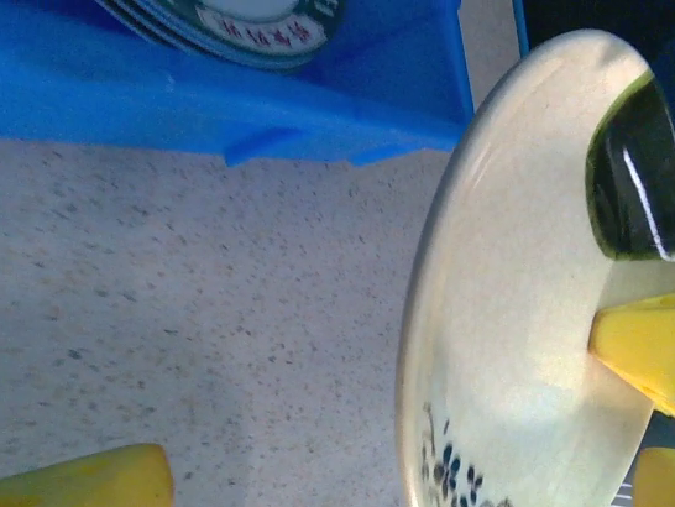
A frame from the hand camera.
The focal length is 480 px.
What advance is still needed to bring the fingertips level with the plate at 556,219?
2.7 inches.
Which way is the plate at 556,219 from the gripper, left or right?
Right.
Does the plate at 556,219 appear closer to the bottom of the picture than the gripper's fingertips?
No.
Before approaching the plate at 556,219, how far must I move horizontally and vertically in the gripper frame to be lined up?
Right by 1.8 inches and up by 1.2 inches.
